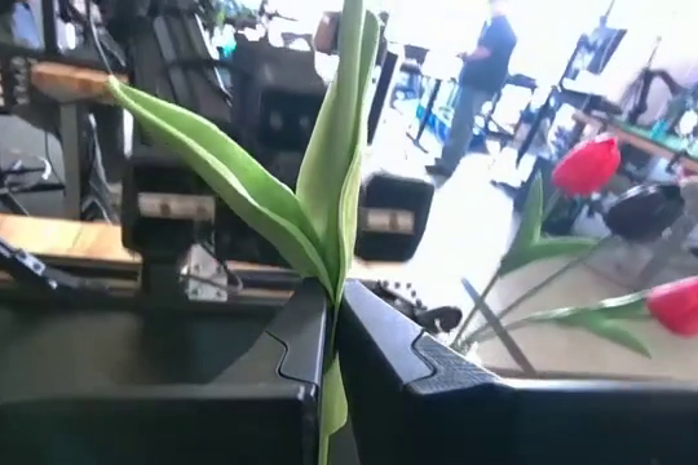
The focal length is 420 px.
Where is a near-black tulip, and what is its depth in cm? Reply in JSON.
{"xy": [649, 207], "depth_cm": 27.4}
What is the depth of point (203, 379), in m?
0.464
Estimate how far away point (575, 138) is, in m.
3.429
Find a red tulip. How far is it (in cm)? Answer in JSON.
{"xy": [588, 165], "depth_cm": 27.2}
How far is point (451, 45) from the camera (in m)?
3.709
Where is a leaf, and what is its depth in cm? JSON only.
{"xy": [548, 247], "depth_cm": 33.3}
